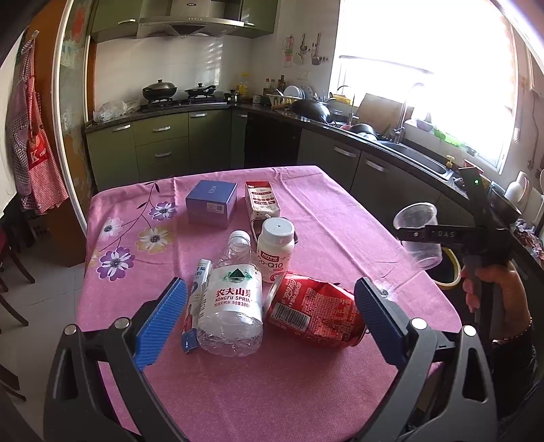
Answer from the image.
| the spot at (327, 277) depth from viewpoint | 30.3 cm |
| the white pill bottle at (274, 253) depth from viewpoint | 25.2 cm |
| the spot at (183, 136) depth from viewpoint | 152.6 cm |
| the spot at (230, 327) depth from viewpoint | 17.0 cm |
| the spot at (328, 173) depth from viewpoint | 104.7 cm |
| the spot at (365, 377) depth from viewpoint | 17.5 cm |
